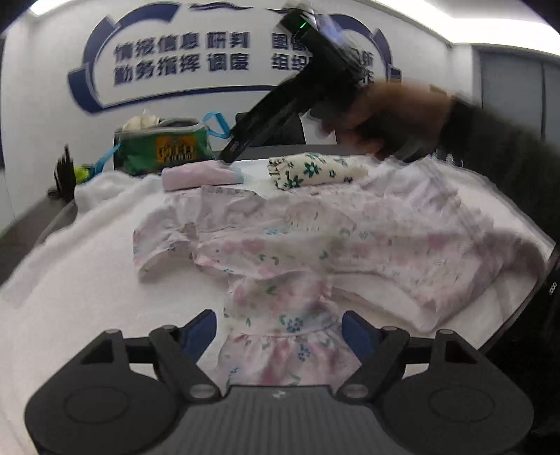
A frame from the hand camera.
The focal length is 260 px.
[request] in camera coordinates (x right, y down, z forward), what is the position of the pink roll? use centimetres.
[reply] (-16.2, -15.1, 49.0)
